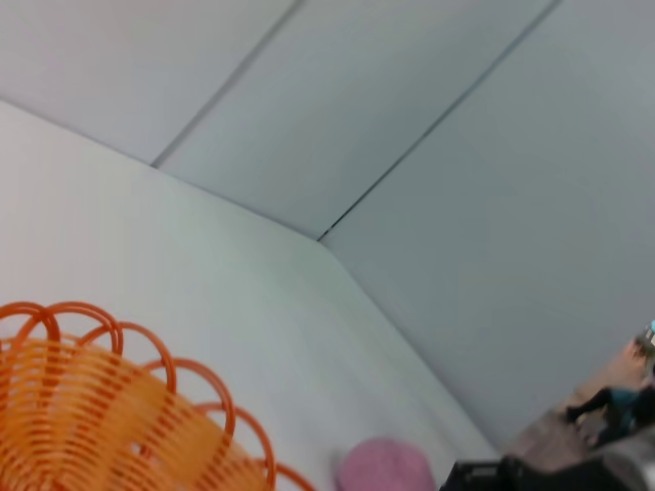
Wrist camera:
How much distance separates the camera from the surface at 294,73 (m)? A rough figure will do.
=> 0.59 m
Which is at a greater distance from the camera, the surface at 57,128 or the surface at 575,388?
=> the surface at 575,388
the depth at the surface at 35,281 (m)? A rough figure will do.
=> 0.30 m
